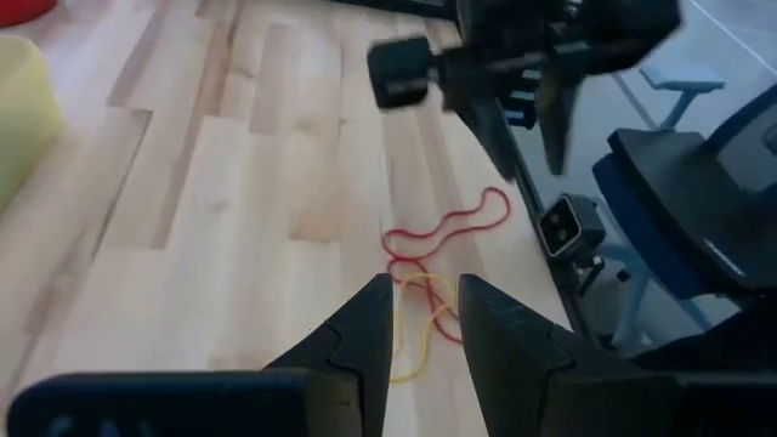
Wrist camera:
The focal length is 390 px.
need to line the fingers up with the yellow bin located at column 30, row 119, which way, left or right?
I'm going with left.
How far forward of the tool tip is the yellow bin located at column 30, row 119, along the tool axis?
Approximately 20.8 cm.
